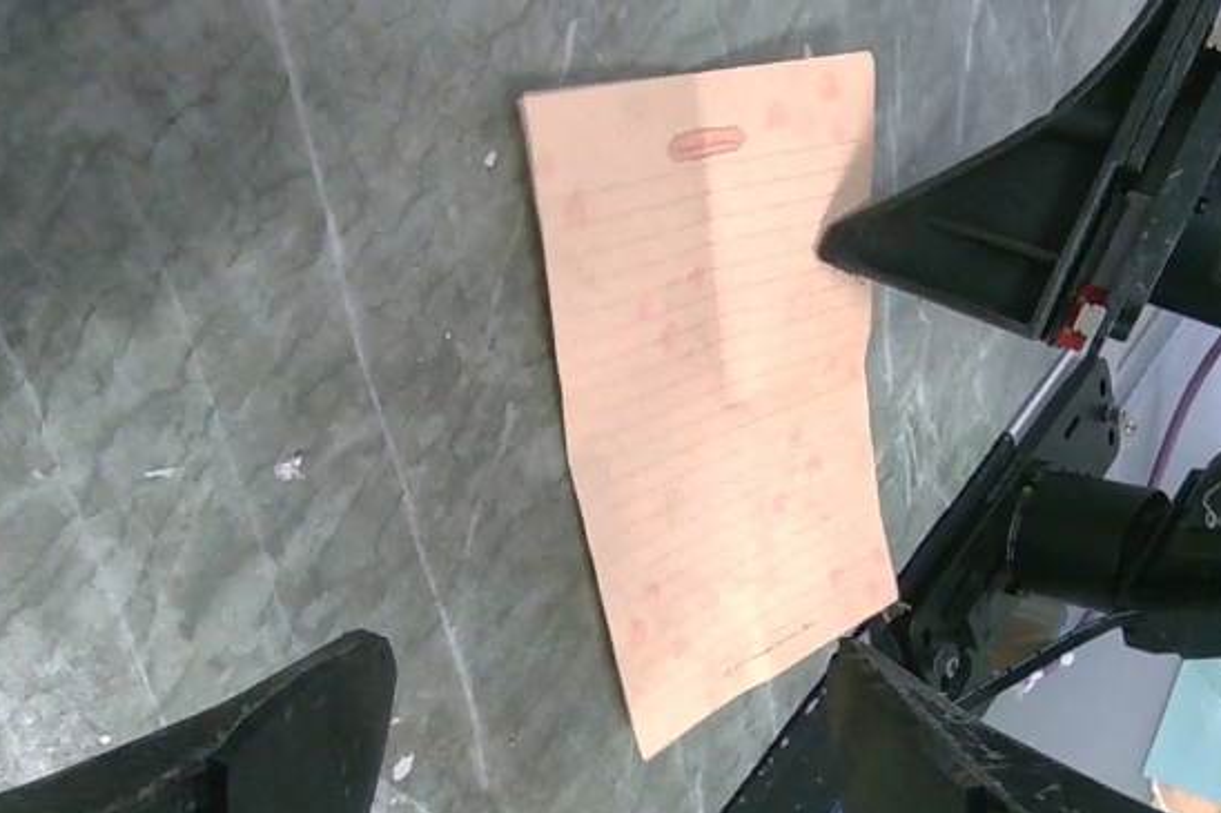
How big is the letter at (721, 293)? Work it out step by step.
Actual size ≈ 21.9 cm
Opposite edges: (695, 74), (768, 680)
Size in pixels = sqrt((768 - 695)^2 + (680 - 74)^2) = 610 px
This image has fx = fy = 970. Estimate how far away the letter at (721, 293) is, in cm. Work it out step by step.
Depth = focal length * actual size / size in pixels = 970 * 21.9 / 610 = 34.8 cm
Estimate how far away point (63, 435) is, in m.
0.205
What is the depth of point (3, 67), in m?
0.184
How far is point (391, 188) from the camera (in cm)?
24.1
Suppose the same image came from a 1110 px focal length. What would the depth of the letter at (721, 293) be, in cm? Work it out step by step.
Depth = focal length * actual size / size in pixels = 1110 * 21.9 / 610 = 39.9 cm
